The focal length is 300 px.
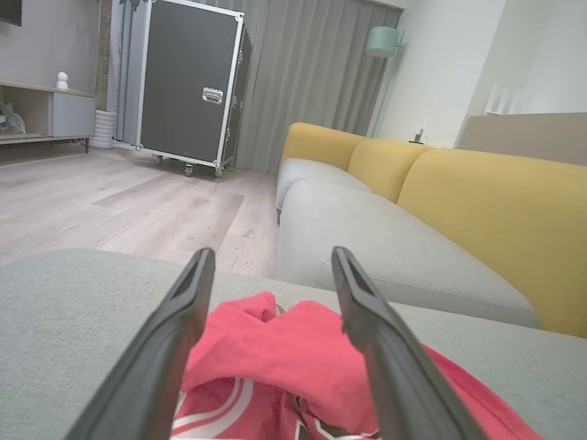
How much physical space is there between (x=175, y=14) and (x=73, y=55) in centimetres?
109.9

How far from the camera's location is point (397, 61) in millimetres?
3170

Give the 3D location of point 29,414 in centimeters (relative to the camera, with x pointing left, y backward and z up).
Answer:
(17.5, -17.2, -12.9)

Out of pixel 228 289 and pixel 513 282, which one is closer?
pixel 228 289

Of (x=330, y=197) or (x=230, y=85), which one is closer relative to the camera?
(x=330, y=197)

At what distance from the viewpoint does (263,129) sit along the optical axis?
3.570 meters

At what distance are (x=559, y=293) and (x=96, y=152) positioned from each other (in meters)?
3.201

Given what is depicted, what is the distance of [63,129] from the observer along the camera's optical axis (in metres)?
2.118

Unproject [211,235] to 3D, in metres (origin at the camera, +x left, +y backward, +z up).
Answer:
(0.409, -1.475, -0.079)

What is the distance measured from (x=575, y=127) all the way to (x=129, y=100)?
3.726 m

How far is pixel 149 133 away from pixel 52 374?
8.508ft

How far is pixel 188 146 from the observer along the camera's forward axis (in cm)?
248.6

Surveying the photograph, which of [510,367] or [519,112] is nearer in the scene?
[510,367]

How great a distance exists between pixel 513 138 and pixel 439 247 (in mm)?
928

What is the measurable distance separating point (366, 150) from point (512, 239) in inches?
65.75

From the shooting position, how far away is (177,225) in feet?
4.939

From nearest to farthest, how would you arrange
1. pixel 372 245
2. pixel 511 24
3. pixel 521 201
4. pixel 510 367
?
pixel 510 367 < pixel 372 245 < pixel 521 201 < pixel 511 24

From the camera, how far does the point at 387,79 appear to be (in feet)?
10.937

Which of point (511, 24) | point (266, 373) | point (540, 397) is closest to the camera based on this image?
point (266, 373)

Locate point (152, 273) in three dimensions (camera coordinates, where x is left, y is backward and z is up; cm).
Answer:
(18.8, -38.5, -7.2)

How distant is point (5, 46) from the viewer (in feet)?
6.019

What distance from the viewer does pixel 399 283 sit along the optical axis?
65.7cm

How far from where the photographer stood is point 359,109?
358.5cm
